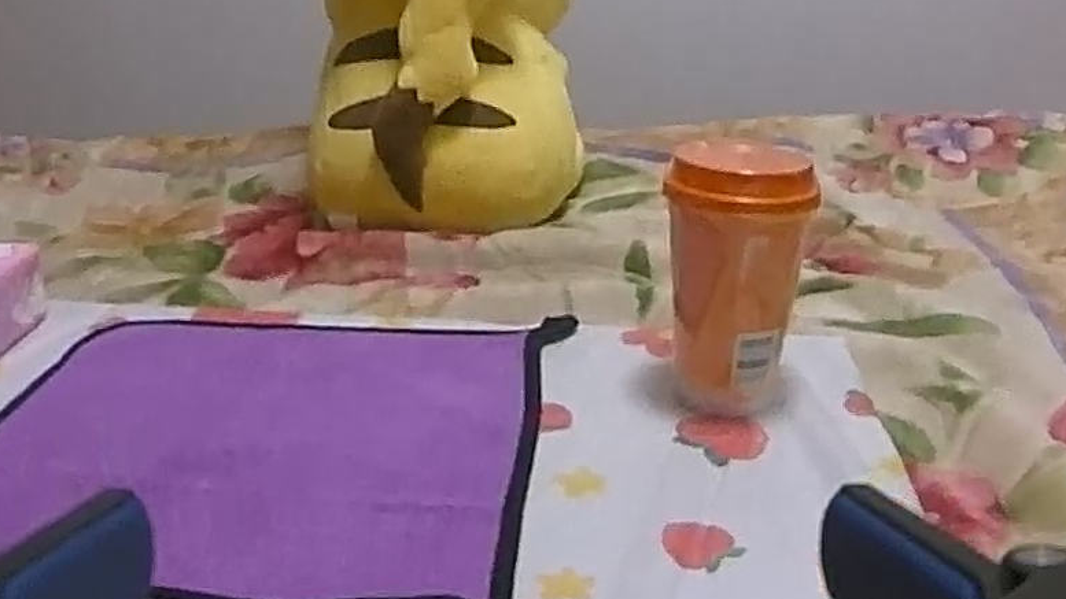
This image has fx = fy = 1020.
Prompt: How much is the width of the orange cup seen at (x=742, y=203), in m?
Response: roughly 0.065m

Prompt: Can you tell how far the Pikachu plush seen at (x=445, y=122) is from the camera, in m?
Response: roughly 0.811m

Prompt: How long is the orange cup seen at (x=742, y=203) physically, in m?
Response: roughly 0.142m

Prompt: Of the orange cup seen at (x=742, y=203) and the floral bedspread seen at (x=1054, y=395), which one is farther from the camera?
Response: the floral bedspread

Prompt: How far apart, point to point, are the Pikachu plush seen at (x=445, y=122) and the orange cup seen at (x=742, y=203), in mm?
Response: roughly 378mm

